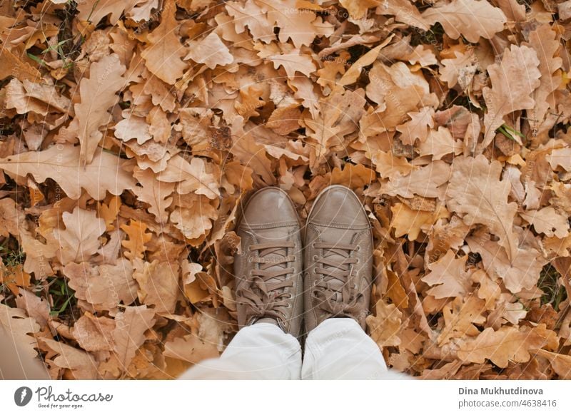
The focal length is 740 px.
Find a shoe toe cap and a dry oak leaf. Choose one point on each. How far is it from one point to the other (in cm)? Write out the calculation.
Shoe toe cap: pixel (268, 209), depth ≈ 106.4 cm
Dry oak leaf: pixel (100, 106), depth ≈ 102.5 cm
Offset across the image ≈ 27.4 cm
Depth offset = 106.4 − 102.5 = 3.9 cm
Total distance = √(offset across the image² + depth offset²) = √(27.4² + 3.9²) = 27.7 cm
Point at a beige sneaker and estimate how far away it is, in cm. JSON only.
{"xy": [270, 262], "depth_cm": 107.0}
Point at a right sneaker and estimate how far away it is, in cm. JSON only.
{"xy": [337, 259], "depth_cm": 107.4}
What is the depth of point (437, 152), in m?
1.031
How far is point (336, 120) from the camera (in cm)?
104.3
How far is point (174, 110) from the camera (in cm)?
103.6
